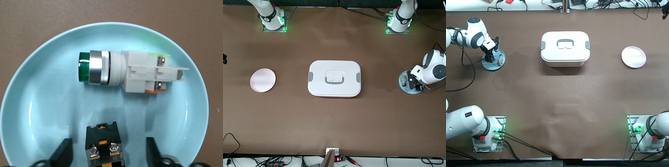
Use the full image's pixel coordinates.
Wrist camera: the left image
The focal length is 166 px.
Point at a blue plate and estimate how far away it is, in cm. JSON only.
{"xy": [33, 105], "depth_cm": 14.3}
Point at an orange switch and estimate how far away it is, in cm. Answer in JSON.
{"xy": [105, 153], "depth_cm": 13.2}
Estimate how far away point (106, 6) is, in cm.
14.0
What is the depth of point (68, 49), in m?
0.136
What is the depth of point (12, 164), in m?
0.139
